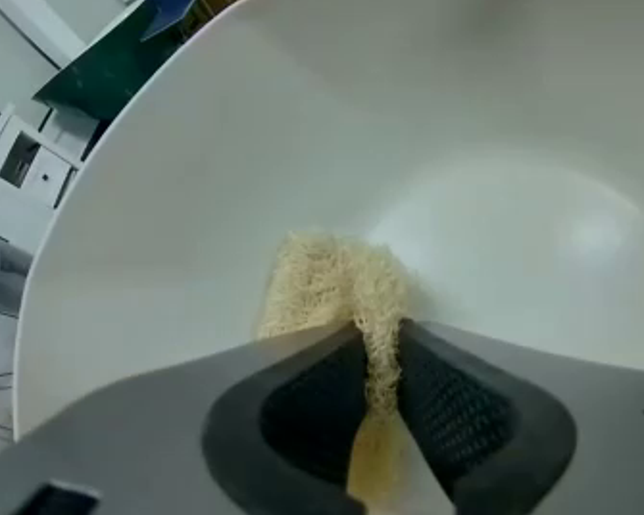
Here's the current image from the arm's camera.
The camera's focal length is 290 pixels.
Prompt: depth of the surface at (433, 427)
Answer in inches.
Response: 3.5

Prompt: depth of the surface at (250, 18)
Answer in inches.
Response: 3.5

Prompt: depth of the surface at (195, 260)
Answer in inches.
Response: 4.7

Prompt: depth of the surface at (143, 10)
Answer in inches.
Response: 56.8

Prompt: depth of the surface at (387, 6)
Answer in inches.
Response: 3.4

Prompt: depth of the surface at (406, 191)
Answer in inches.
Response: 5.2

